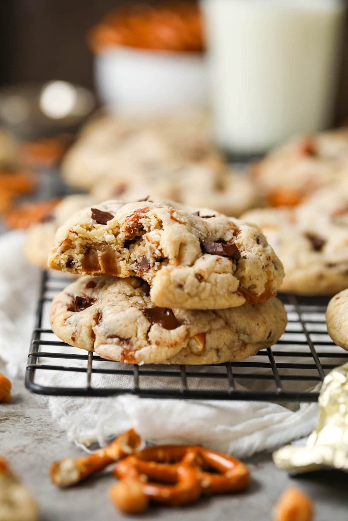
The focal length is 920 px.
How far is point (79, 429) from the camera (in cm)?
30.3
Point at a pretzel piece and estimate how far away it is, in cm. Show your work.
Position in the image: (174, 476)
Opposite edges: (111, 487), (246, 467)
Apparent span = sqrt((246 - 111)**2 + (487 - 467)**2) = 136 px
Physical span ~ 4.1 cm
Depth = focal length * physical span / apparent span = 920 * 4.1 / 136 = 27.7 cm
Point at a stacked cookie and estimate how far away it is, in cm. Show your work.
Position in the image: (165, 284)
Opposite edges: (48, 263), (282, 304)
Apparent span = sqrt((282 - 48)**2 + (304 - 263)**2) = 238 px
Physical span ~ 8.1 cm
Depth = focal length * physical span / apparent span = 920 * 8.1 / 238 = 31.3 cm
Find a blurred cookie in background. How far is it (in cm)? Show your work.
Position in the image: (135, 145)
Opposite edges: (63, 161), (209, 131)
Apparent span = sqrt((209 - 63)**2 + (161 - 131)**2) = 149 px
Physical span ~ 9.2 cm
Depth = focal length * physical span / apparent span = 920 * 9.2 / 149 = 56.8 cm
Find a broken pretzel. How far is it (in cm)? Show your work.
Position in the image: (94, 461)
Opposite edges: (51, 480), (140, 438)
Apparent span = sqrt((140 - 51)**2 + (480 - 438)**2) = 98 px
Physical span ~ 3.0 cm
Depth = focal length * physical span / apparent span = 920 * 3.0 / 98 = 28.2 cm
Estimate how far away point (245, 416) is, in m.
0.305
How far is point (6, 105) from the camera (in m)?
0.638
